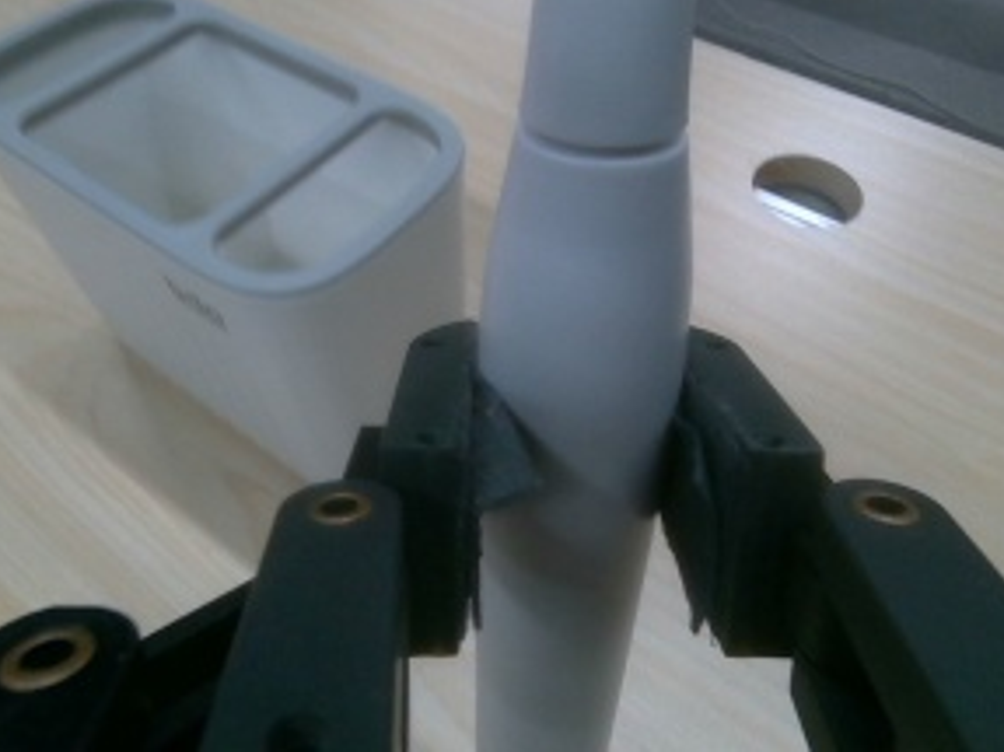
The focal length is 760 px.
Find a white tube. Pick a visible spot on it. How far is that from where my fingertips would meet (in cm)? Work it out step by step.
Where the fingertips would meet: at (555, 376), depth ≈ 11.2 cm
White tube: at (592, 250), depth ≈ 7.6 cm
Ahead = object depth - fingertip depth = 7.6 - 11.2 = -3.6 cm
Right of the fingertips ≈ 0.1 cm
Down from the fingertips ≈ -1.5 cm
Distance = sqrt(ahead^2 + right^2 + down^2) = sqrt((-3.6)^2 + 0.1^2 + (-1.5)^2) = 3.9 cm
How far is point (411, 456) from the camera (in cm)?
7.2
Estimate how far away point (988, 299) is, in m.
0.315
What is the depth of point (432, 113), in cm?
20.2
